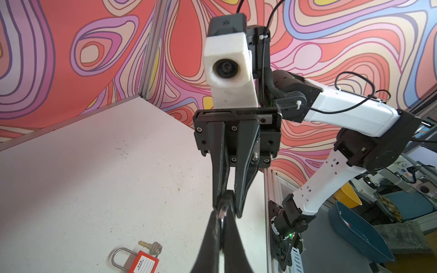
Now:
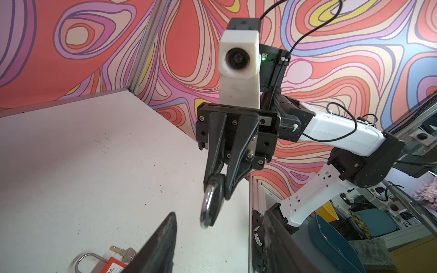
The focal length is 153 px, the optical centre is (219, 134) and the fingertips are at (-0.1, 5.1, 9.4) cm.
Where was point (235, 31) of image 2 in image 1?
[217, 38]
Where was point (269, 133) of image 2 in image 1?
[271, 131]
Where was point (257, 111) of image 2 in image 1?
[256, 110]
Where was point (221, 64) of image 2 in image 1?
[210, 77]
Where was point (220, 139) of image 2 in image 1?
[222, 148]
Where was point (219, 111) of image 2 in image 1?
[216, 120]
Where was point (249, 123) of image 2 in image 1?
[250, 129]
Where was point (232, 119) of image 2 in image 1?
[230, 125]
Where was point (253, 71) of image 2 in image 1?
[245, 79]
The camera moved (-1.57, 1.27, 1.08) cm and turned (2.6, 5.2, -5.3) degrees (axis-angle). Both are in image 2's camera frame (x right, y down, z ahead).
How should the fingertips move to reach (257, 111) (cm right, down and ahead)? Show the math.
In image 1: (256, 110)
Lens distortion: small
Without the rotation = (256, 110) rotated by (-2.6, -5.2, 5.3) degrees = (243, 120)
Parallax in x = 243 - 257 = -14 px
Pixels from centre = 243 - 219 = 24 px
Depth = (focal length · move right - pixels from centre · move ahead) / parallax = (153 · (-1.57) - 24 · 1.08) / (-14) = (-240.21 - 25.92) / (-14) = -266.13 / (-14) = 19.0 cm
Right of the camera ≈ 4.7 cm
Down from the camera ≈ -2.7 cm
Offset = (right, down, depth) - fingertips = (4.7, -2.7, 19.0) - (-0.1, 5.1, 9.4) = (4.8, -7.8, 9.6) cm
Between the fingers? no
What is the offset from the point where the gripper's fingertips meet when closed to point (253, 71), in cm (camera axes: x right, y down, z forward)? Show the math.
In image 1: (245, 79)
Lens distortion: small
Without the rotation = (245, 79) rotated by (-2.6, -5.2, 5.3) degrees = (235, 89)
Parallax in x = 235 - 253 = -18 px
Pixels from centre = 235 - 219 = 16 px
Depth = (focal length · move right - pixels from centre · move ahead) / parallax = (153 · (-1.57) - 16 · 1.08) / (-18) = (-240.21 - 17.28) / (-18) = -257.49 / (-18) = 14.3 cm
Right of the camera ≈ 3.1 cm
Down from the camera ≈ -5.5 cm
Offset = (right, down, depth) - fingertips = (3.1, -5.5, 14.3) - (-0.1, 5.1, 9.4) = (3.2, -10.6, 4.9) cm
Between the fingers? no
